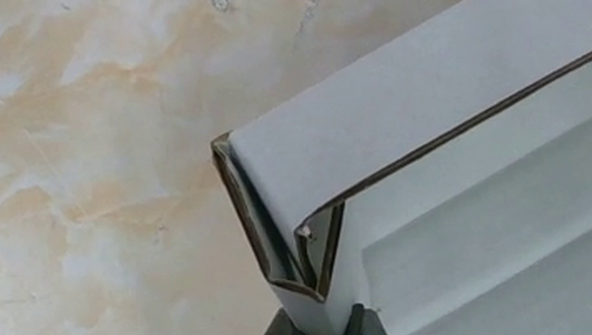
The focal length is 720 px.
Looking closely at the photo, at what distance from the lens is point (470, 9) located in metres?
0.110

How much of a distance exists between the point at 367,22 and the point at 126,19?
0.192ft

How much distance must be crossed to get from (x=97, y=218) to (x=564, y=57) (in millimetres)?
119

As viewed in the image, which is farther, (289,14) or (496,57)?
(289,14)

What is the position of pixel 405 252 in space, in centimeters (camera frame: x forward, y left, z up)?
(17.7, -2.7, -2.1)

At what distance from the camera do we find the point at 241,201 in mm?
108

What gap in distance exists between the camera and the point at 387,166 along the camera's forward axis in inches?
4.07

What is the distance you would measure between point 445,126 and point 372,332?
0.139 ft

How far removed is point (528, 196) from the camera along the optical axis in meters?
0.178

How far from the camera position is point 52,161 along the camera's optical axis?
17.9 cm

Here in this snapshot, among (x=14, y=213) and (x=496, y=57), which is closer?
(x=496, y=57)

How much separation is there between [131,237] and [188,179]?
0.066ft

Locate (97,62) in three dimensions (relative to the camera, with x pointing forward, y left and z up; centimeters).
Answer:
(17.9, 4.8, 2.5)

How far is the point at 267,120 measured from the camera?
11.0 cm

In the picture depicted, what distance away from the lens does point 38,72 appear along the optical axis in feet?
0.586

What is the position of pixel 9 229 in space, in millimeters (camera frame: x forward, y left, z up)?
(178, 70, -16)

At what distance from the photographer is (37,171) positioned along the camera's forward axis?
17.9 cm

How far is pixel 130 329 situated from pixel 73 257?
0.023 metres

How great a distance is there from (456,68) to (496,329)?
0.091m

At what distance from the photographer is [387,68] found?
0.359ft
